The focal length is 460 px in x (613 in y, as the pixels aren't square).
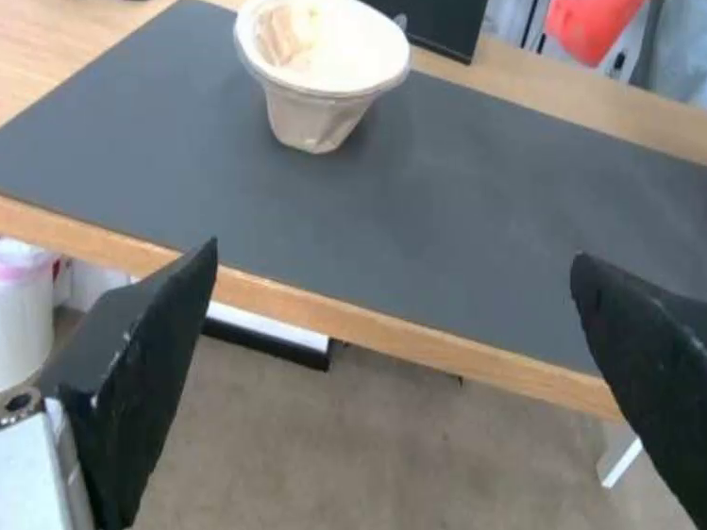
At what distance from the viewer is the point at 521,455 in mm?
1260

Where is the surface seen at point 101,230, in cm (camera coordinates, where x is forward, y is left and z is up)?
(29.7, 16.3, 1.6)

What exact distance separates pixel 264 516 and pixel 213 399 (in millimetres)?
284

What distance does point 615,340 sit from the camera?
0.107 m

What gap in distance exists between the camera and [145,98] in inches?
15.99

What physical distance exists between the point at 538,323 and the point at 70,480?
31.7 cm

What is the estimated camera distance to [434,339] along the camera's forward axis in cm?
30.8

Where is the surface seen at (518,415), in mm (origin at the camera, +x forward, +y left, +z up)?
(1357, -490, -337)

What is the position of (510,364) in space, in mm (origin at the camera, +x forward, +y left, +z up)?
(310, -106, -51)

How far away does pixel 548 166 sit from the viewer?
0.508 metres

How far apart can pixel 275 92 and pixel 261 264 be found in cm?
10.3

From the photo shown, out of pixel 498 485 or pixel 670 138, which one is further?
pixel 498 485

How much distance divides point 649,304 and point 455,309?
22.7 centimetres

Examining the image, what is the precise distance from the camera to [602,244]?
0.423 meters

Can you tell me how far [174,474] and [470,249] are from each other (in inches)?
36.50

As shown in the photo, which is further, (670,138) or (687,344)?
(670,138)

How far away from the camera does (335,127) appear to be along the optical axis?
1.252 ft

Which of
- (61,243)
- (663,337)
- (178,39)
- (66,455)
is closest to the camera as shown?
(66,455)

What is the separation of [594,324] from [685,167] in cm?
62.7

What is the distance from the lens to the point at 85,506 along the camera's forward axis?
77mm

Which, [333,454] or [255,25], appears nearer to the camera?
[255,25]

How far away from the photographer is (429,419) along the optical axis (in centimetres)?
127.3

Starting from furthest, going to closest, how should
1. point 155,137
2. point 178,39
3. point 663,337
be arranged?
point 178,39 → point 155,137 → point 663,337
